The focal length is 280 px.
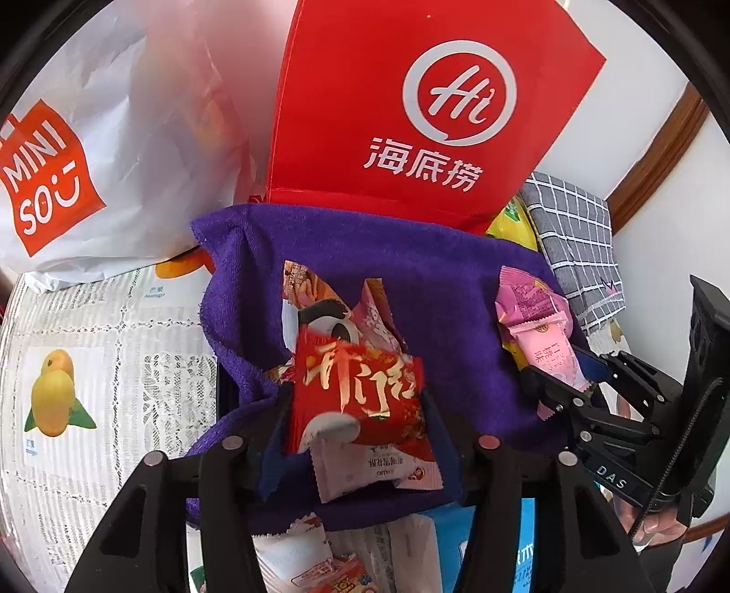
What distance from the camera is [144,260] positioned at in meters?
0.163

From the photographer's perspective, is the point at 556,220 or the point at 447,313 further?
the point at 556,220

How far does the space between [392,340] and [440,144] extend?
143 millimetres

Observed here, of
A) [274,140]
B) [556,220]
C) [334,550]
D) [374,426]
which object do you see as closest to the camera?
[374,426]

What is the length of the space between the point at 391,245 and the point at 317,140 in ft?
0.357

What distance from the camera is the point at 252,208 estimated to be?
180 mm

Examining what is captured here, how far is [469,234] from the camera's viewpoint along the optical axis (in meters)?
0.249

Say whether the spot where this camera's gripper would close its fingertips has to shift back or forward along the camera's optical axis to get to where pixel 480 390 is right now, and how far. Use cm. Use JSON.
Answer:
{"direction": "forward", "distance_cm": 6.9}

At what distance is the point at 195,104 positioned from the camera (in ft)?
0.343

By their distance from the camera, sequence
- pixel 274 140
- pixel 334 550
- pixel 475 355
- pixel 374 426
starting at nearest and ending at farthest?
pixel 374 426 → pixel 334 550 → pixel 274 140 → pixel 475 355

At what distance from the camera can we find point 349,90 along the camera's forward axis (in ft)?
0.409

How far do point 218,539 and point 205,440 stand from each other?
0.250 feet

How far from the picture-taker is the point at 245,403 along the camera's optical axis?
0.404 feet

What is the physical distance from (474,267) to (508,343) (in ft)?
0.280

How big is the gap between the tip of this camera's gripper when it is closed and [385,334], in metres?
0.032

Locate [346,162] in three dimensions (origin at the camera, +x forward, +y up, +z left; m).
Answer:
(0.175, 0.108, 0.009)

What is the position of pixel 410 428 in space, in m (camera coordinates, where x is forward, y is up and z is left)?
(0.101, -0.043, -0.020)

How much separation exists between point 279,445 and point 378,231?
0.184 m

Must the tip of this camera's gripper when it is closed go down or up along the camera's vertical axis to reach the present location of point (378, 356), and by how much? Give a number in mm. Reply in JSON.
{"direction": "up", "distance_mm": 19}

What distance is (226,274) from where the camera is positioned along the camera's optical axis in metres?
0.154

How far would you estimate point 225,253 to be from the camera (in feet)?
0.530

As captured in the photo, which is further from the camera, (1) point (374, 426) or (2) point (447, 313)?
(2) point (447, 313)

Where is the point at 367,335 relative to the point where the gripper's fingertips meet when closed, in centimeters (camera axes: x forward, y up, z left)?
(1.0, 2.5, -0.4)

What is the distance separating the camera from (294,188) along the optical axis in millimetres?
187

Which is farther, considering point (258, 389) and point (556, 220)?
point (556, 220)

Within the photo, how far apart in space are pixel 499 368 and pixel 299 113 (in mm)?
243

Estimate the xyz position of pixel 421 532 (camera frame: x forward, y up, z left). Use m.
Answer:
(0.101, -0.100, -0.029)
